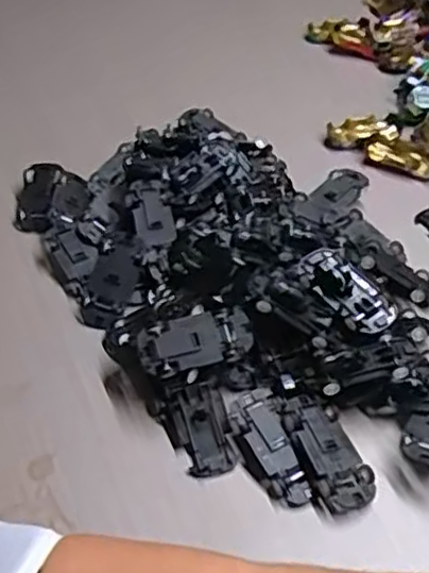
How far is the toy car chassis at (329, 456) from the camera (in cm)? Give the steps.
Edges: (302, 396), (350, 513)
True size ~ 6.9 cm
Size in pixels = sqrt((350 - 302)**2 + (513 - 396)**2) = 126 px
Focal length ~ 720 px
Depth = focal length * true size / size in pixels = 720 * 6.9 / 126 = 39.4 cm
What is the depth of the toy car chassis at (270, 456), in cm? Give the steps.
Edges: (244, 394), (291, 508)
True size ~ 6.7 cm
Size in pixels = sqrt((291 - 244)**2 + (508 - 394)**2) = 123 px
Depth = focal length * true size / size in pixels = 720 * 6.7 / 123 = 39.2 cm
